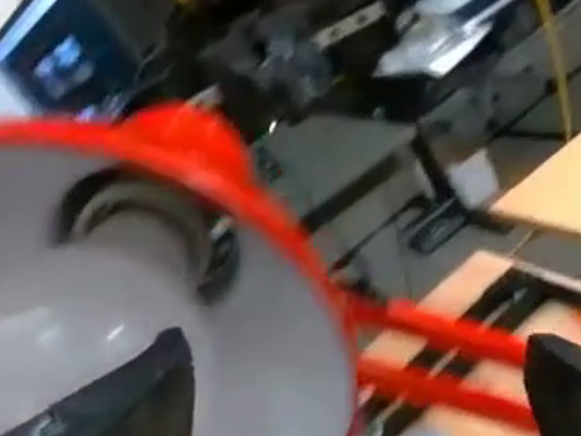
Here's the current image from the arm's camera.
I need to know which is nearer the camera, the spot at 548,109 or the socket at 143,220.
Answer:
The socket at 143,220
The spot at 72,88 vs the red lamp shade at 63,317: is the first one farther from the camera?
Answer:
Yes
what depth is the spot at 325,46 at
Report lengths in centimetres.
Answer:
40.0 centimetres
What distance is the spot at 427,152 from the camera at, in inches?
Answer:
105.7 inches
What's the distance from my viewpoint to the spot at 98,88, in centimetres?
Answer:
109.9 centimetres
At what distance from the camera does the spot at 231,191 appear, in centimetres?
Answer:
10.6 centimetres
